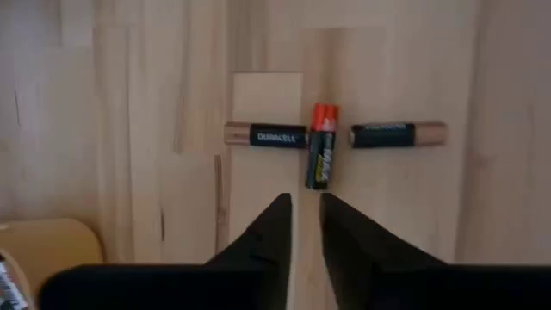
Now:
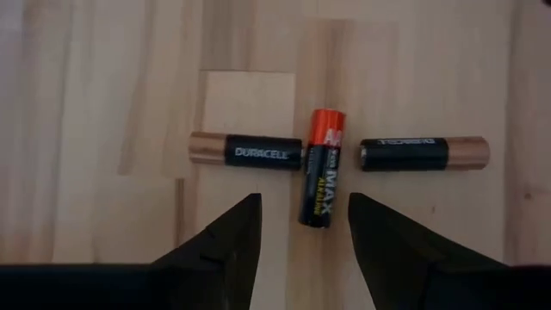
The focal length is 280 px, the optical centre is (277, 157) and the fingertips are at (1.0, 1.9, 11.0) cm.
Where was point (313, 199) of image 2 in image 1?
[314, 171]
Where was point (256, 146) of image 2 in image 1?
[273, 132]
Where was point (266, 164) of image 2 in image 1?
[280, 144]
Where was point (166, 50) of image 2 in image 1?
[201, 56]
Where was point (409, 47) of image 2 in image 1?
[392, 48]
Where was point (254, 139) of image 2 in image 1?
[271, 127]
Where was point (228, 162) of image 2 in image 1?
[252, 143]
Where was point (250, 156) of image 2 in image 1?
[268, 139]
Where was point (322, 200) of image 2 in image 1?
[321, 170]
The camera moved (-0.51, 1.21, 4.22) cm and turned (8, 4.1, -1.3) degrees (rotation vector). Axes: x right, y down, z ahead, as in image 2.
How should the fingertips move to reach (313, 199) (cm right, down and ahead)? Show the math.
In image 1: (314, 171)
Lens distortion: small
Without the rotation = (314, 171) rotated by (-8, -4.1, 1.3) degrees = (293, 211)
Disparity in x = 293 - 313 = -20 px
Pixels from centre = 293 - 277 = 16 px
Depth = (focal length * move right - pixels from centre * move ahead) / disparity = (280 * (-0.51) - 16 * 4.22) / (-20) = (-142.8 - 67.52) / (-20) = -210.32 / (-20) = 10.5 cm
Right of the camera = (x - centre x) * depth / focal length = (313 - 277) * 10.5 / 280 = 1.4 cm
Down from the camera = (y - centre y) * depth / focal length = (199 - 157) * 10.5 / 280 = 1.6 cm
From the fingertips = (right, down, depth) - fingertips = (1.4, 1.6, 10.5) - (1.0, 1.9, 11.0) = (0.4, -0.3, -0.5) cm
Between the fingers? yes
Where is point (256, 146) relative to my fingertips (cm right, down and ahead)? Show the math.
In image 1: (273, 132)
Lens distortion: small
Without the rotation = (273, 132) rotated by (-8, -4.1, 1.3) degrees = (253, 171)
Disparity in y = 171 - 146 = 25 px
Pixels from centre = 171 - 157 = 14 px
Depth = (focal length * move down - pixels from centre * move ahead) / disparity = (280 * 1.21 - 14 * 4.22) / 25 = (338.8 - 59.08) / 25 = 279.72 / 25 = 11.2 cm
Right of the camera = (x - centre x) * depth / focal length = (256 - 277) * 11.2 / 280 = -0.8 cm
Down from the camera = (y - centre y) * depth / focal length = (146 - 157) * 11.2 / 280 = -0.4 cm
From the fingertips = (right, down, depth) - fingertips = (-0.8, -0.4, 11.2) - (1.0, 1.9, 11.0) = (-1.8, -2.3, 0.2) cm
Between the fingers? no
